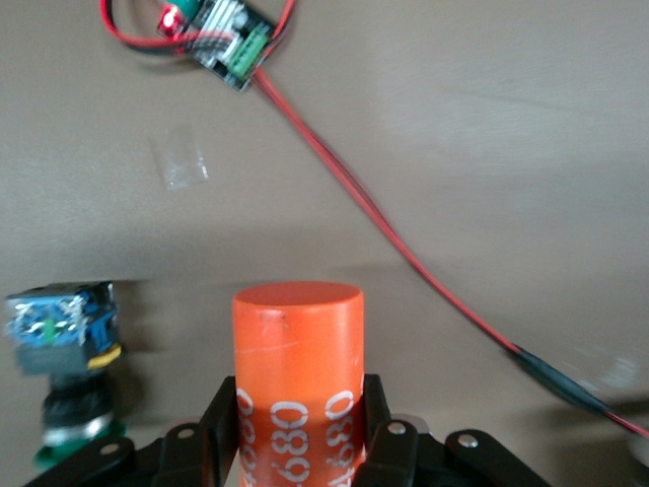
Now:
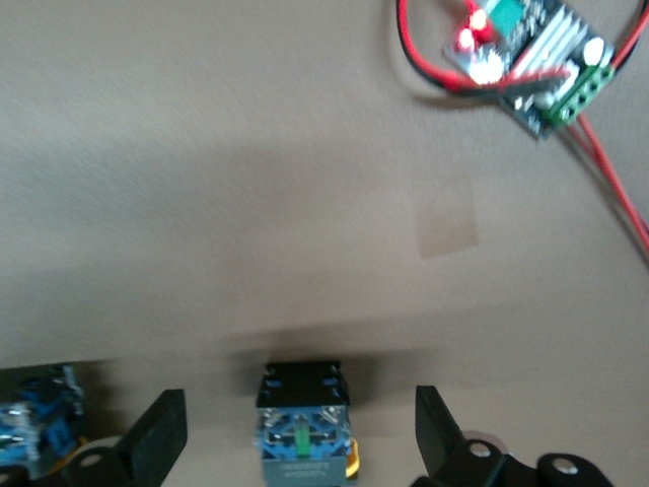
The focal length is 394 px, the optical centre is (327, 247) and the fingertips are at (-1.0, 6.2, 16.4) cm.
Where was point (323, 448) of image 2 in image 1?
[64, 338]
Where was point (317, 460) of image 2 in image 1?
[59, 348]
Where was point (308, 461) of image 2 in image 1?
[51, 348]
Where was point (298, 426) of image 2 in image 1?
[44, 318]
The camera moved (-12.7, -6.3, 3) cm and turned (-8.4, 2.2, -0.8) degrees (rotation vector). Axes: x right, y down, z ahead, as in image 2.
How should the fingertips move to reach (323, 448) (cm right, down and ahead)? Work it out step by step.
In image 1: (64, 338)
Lens distortion: small
Corrected for the turn = (64, 338) rotated by (8.4, -2.2, 0.8) degrees = (47, 277)
Parallax in x = 47 - 323 = -276 px
Pixels from centre = 47 - 327 = -280 px
Depth = (focal length * move right - pixels from centre * move ahead) / parallax = (394 * (-12.7) - (-280) * 3) / (-276) = (-5003.8 - (-840)) / (-276) = -4163.8 / (-276) = 15.1 cm
Right of the camera = (x - centre x) * depth / focal length = (323 - 327) * 15.1 / 394 = -0.2 cm
Down from the camera = (y - centre y) * depth / focal length = (448 - 247) * 15.1 / 394 = 7.7 cm
From the fingertips = (right, down, depth) - fingertips = (-0.2, 7.7, 15.1) - (-1.0, 6.2, 16.4) = (0.8, 1.5, -1.3) cm
Between the fingers? maybe
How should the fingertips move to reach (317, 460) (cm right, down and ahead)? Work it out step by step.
In image 1: (59, 348)
Lens distortion: small
Corrected for the turn = (59, 348) rotated by (8.4, -2.2, 0.8) degrees = (43, 286)
Parallax in x = 43 - 317 = -274 px
Pixels from centre = 43 - 327 = -284 px
Depth = (focal length * move right - pixels from centre * move ahead) / parallax = (394 * (-12.7) - (-284) * 3) / (-274) = (-5003.8 - (-852)) / (-274) = -4151.8 / (-274) = 15.2 cm
Right of the camera = (x - centre x) * depth / focal length = (317 - 327) * 15.2 / 394 = -0.4 cm
Down from the camera = (y - centre y) * depth / focal length = (460 - 247) * 15.2 / 394 = 8.2 cm
From the fingertips = (right, down, depth) - fingertips = (-0.4, 8.2, 15.2) - (-1.0, 6.2, 16.4) = (0.6, 2.0, -1.2) cm
Between the fingers? no
